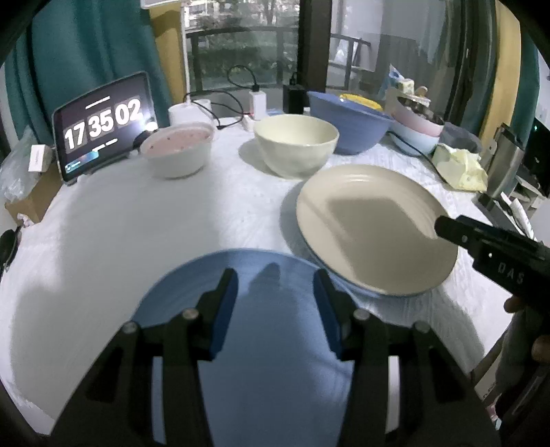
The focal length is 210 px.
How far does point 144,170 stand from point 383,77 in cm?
80.8

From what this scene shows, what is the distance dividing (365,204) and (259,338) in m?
0.201

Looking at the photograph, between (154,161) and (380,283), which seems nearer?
(380,283)

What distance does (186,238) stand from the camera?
0.723ft

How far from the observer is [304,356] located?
0.456 feet

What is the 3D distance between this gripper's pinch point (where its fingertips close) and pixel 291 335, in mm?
62

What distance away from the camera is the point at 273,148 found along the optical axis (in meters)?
0.250

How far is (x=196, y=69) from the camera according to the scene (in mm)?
444

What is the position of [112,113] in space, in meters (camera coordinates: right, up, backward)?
(-0.333, 0.224, -0.298)

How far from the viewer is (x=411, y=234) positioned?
0.215m

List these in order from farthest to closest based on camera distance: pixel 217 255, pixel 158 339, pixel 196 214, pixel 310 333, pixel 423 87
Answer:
pixel 423 87, pixel 196 214, pixel 217 255, pixel 310 333, pixel 158 339

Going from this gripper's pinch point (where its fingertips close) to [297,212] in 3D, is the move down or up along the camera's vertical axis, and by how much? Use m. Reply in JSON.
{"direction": "up", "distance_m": 0.044}

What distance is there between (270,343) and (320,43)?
654 mm

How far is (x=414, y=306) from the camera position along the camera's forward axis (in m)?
0.163

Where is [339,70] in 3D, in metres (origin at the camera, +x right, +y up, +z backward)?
(0.210, 0.483, -0.524)

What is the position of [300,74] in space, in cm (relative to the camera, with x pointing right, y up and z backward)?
(8.0, 43.2, -50.5)

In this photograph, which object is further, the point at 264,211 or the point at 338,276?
the point at 264,211

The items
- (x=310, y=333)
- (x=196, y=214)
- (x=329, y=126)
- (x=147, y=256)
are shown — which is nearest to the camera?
(x=310, y=333)

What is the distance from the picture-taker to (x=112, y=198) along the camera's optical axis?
0.862ft

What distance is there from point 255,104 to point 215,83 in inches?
9.59

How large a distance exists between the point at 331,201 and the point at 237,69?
0.505 m

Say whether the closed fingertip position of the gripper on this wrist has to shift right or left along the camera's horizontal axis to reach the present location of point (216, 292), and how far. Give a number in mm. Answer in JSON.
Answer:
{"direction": "left", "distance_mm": 27}

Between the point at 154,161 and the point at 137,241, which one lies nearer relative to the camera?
the point at 137,241

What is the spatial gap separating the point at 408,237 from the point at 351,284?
0.115 m

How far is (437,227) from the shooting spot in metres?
0.141

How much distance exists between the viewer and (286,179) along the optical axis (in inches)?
11.72

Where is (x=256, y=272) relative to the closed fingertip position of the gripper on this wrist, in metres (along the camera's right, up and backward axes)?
(-0.015, -0.011, -0.054)
